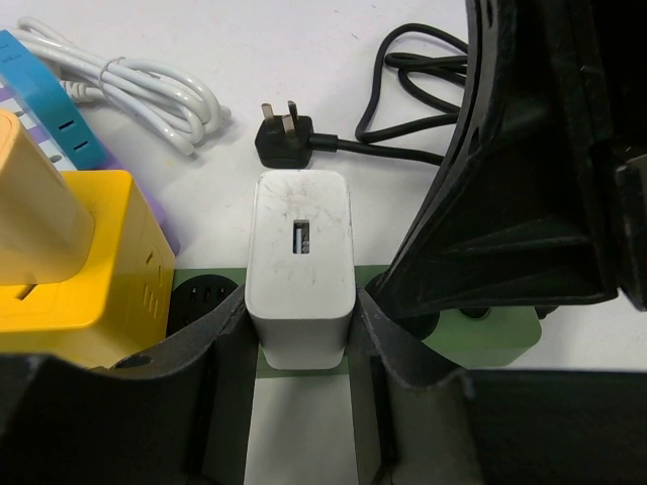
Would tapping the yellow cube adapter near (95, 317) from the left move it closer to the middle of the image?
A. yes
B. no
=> A
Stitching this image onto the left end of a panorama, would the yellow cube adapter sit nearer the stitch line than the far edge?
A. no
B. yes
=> A
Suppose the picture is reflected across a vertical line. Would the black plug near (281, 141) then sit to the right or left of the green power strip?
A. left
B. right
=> B
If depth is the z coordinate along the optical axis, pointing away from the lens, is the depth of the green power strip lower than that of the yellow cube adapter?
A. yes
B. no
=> B
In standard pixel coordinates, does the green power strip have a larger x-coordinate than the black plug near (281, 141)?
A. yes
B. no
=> A
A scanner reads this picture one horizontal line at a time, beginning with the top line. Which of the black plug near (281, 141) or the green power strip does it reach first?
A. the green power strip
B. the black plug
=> B
